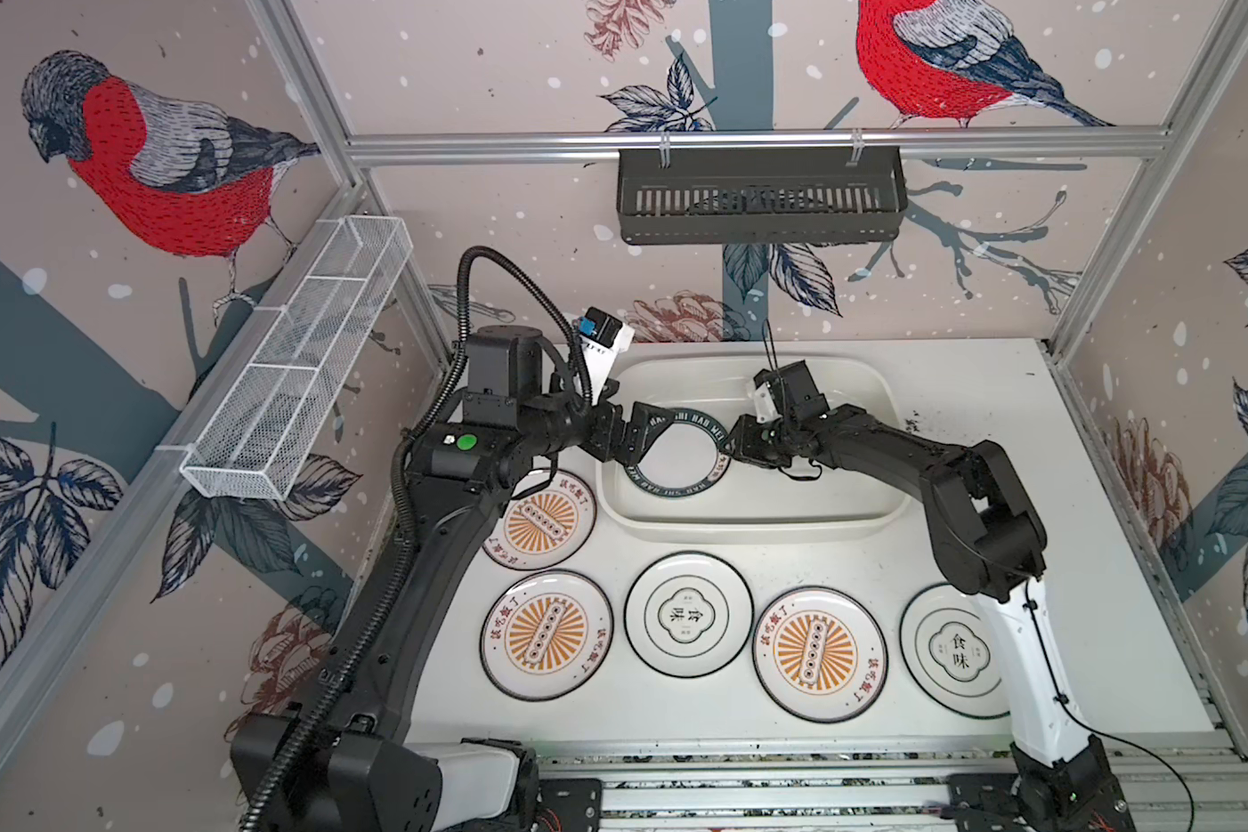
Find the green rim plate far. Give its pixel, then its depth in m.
(680, 462), 1.047 m
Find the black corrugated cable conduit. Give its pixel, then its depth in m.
(578, 353), 0.624 m
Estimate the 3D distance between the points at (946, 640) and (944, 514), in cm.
35.8
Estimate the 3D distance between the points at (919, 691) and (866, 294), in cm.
68.1
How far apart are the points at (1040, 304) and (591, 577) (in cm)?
93.7
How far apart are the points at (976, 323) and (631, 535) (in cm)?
74.7
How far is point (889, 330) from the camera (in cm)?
125.3
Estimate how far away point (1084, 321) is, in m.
1.20
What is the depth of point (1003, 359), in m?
1.21
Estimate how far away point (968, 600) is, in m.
0.64
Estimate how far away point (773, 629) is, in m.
0.88
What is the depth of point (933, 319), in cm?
122.5
